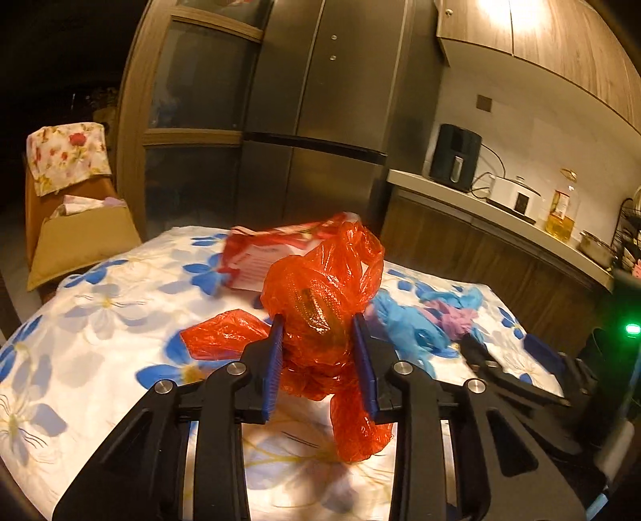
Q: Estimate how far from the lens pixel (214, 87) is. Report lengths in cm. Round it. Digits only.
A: 90
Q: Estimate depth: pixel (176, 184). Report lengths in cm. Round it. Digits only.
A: 97
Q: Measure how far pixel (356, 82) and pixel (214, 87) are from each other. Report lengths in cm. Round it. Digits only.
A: 71
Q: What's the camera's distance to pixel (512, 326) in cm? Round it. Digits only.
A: 35
